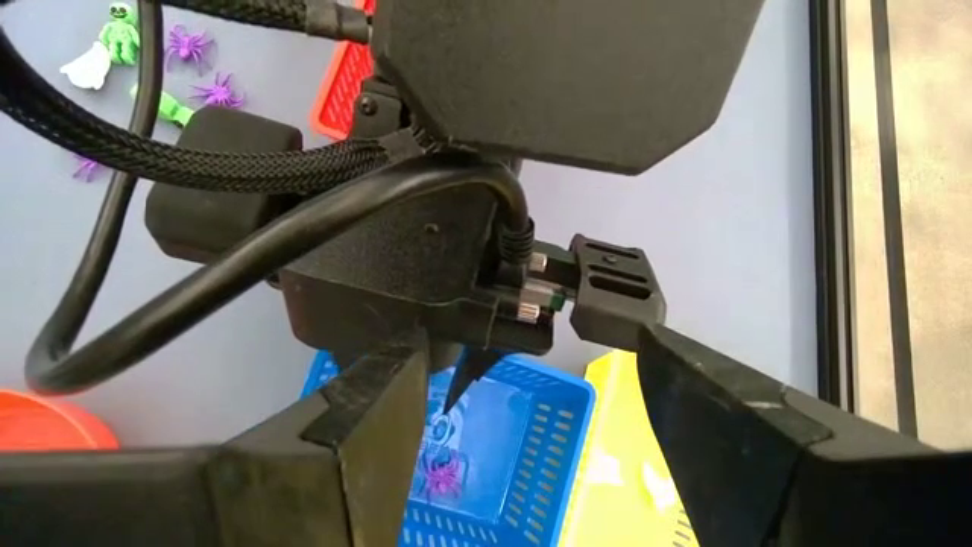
If the red basket @ (x=353, y=66) were picked up and set down at the blue basket @ (x=501, y=447), which way would it have moved across the image: left or right?
Right
Along the gripper's pointing axis, does a displacement of 80 millimeters leave the fingertips short of the plane level with the yellow basket @ (x=626, y=511)? True or false?
True
To bring the red basket @ (x=353, y=66) to the yellow basket @ (x=626, y=511), should the robot move it toward the left or the right side of the image?
Right
To land on the red basket @ (x=353, y=66), should the yellow basket @ (x=626, y=511) move up or down on screen?
Up
Picture-wise, is the red basket @ (x=353, y=66) up or down from the blue basket @ (x=501, y=447)?
Up
